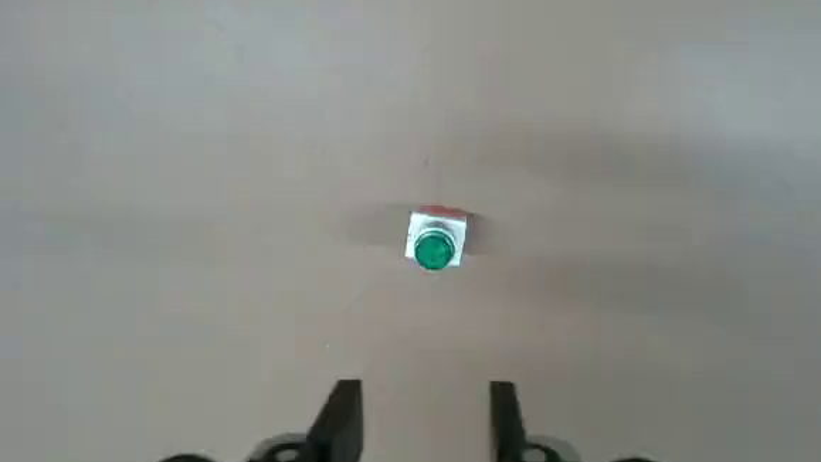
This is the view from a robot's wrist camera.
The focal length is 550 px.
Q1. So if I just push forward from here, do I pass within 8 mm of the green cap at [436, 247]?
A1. no

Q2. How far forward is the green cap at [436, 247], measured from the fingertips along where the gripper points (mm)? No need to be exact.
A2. 181 mm or so.

